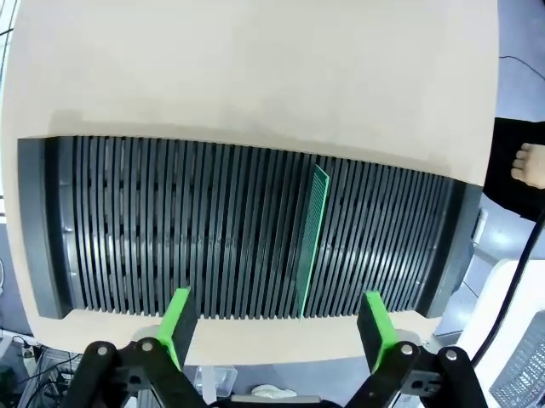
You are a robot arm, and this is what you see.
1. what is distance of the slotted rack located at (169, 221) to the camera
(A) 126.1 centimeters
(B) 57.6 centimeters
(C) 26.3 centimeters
C
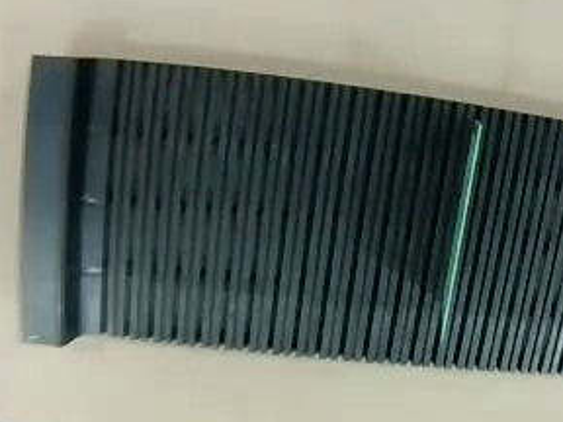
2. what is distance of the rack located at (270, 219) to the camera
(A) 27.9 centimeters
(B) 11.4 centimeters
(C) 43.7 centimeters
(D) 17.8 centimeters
C
